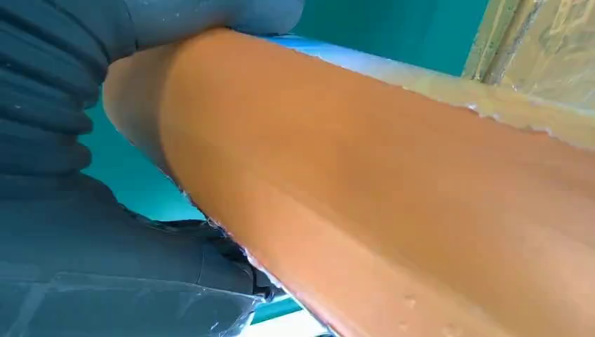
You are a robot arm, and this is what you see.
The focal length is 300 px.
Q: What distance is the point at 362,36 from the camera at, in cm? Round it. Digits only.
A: 23
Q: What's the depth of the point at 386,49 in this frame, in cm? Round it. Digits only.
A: 24
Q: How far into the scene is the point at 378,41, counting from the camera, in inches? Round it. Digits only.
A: 9
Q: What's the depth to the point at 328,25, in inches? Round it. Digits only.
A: 8
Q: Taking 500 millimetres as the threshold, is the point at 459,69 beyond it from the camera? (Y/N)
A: N
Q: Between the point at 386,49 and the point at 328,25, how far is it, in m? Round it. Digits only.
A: 0.05
